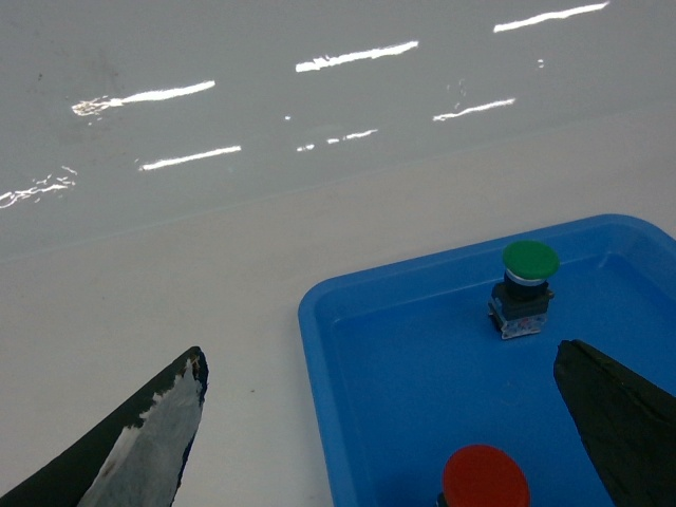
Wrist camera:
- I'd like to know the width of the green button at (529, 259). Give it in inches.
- 1.5 inches.
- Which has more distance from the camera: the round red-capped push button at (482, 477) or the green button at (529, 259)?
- The green button.
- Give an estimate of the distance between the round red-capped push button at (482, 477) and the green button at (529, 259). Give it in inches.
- 6.2 inches.
